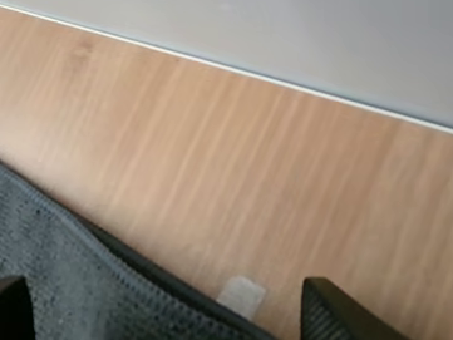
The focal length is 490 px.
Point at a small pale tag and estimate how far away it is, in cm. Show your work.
Position in the image: (241, 294)
Endpoints: (224, 285), (259, 306)
Apparent size = √((259 - 224)² + (306 - 285)²) = 41 px
Real size ≈ 1.1 cm
Depth = focal length × real size / apparent size = 490 × 1.1 / 41 = 13.1 cm
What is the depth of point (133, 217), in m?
0.152
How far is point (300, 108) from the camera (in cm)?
14.0
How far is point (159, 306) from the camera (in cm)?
13.5
